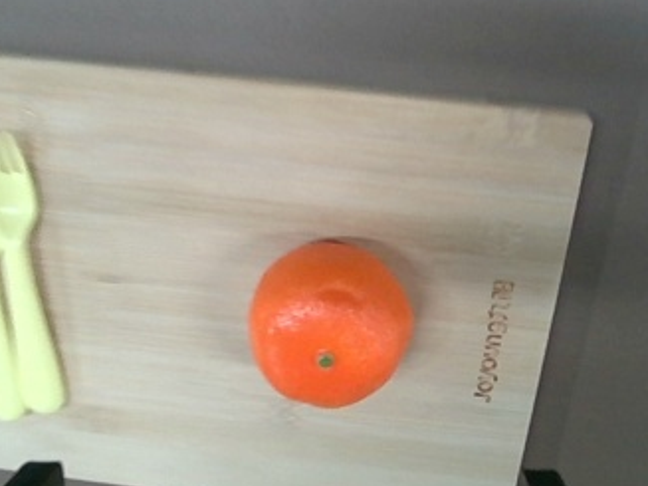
Question: Before the grasp: does the orange fit within a 3 centimetres grip aperture? (Y/N)
Answer: N

